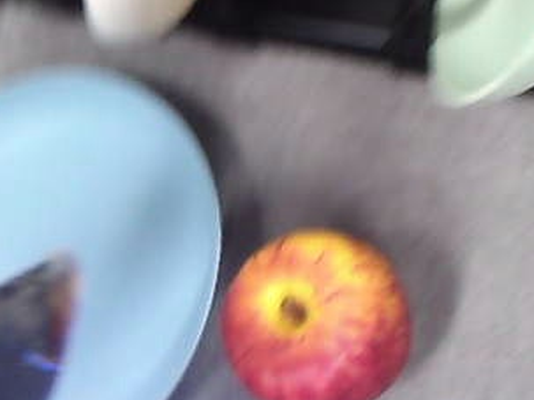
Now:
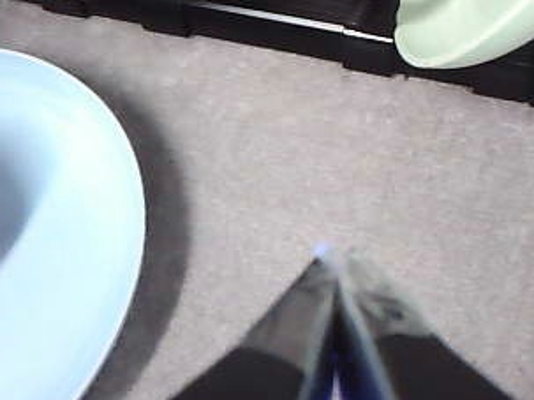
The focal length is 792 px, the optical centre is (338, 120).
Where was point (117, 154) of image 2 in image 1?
[193, 170]
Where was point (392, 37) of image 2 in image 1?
[428, 55]
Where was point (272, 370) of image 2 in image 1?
on the gripper
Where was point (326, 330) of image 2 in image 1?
on the gripper
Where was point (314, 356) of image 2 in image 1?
on the gripper
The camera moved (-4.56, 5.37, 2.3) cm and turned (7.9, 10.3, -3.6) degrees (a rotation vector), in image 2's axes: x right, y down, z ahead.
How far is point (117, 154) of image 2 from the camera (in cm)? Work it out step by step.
Match in image 1: (193, 170)
Lens distortion: small
Corrected for the turn = (193, 170) rotated by (-7.9, -10.3, 3.6) degrees = (28, 272)
Disparity in y = 272 − 154 = 118 px
Pixels from centre = 272 − 120 = 152 px
Depth = (focal length × move down − pixels from centre × move ahead) / disparity = (792 × 5.37 − 152 × 2.3) / 118 = (4253.04 − 349.6) / 118 = 3903.44 / 118 = 33.1 cm
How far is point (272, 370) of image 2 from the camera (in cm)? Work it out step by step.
Match in image 1: it moves with the camera, so can't triangulate
Depth ≈ 9.1 cm
